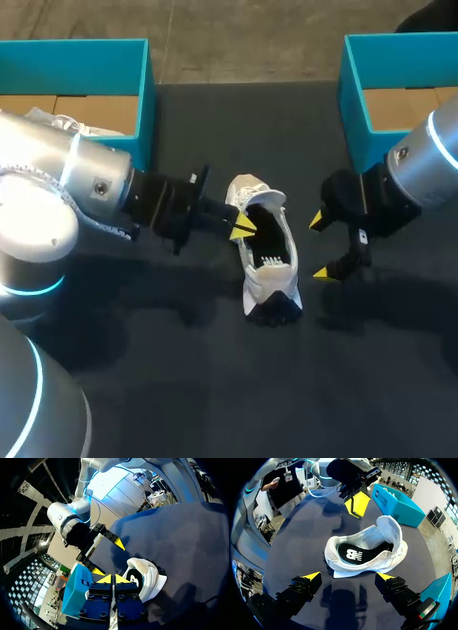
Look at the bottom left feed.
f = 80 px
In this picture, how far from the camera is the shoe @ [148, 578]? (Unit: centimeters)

It's about 13.3 cm away.

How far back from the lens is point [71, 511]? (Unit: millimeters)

Its depth is about 223 mm.

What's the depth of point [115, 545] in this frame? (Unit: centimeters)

56.0 cm, roughly.

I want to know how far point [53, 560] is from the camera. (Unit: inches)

About 211.3 in.

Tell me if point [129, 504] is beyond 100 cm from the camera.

Yes

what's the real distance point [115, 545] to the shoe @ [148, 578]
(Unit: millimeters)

approx 436 mm

